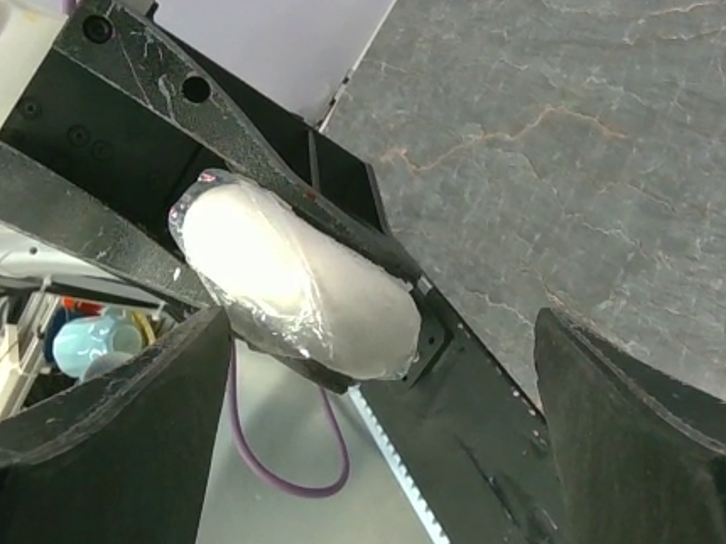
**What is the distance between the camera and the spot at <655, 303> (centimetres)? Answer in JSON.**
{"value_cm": 40.6}

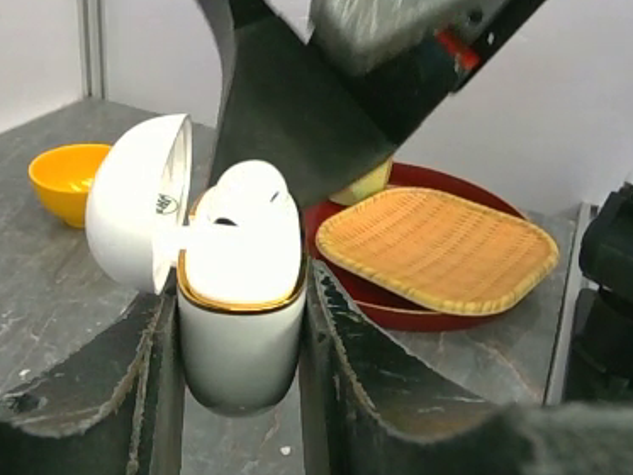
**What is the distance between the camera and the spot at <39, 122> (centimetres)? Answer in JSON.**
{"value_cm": 88.0}

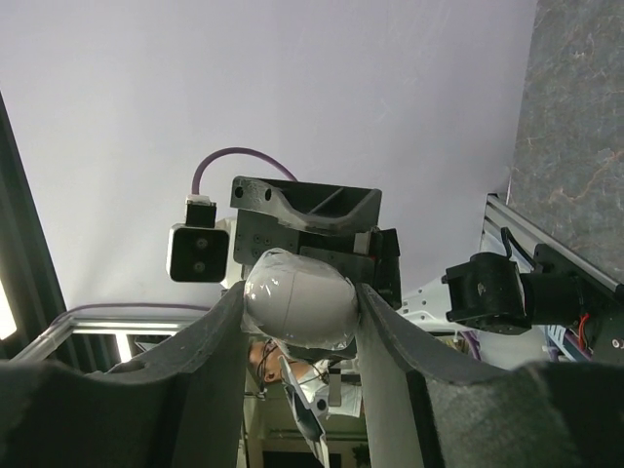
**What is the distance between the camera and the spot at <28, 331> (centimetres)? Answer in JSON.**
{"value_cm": 214.7}

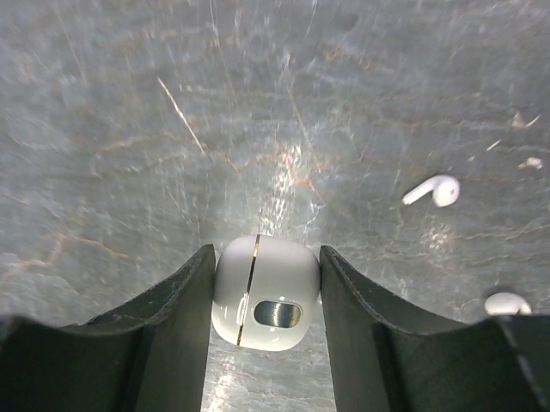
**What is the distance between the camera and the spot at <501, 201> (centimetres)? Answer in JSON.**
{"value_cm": 19.6}

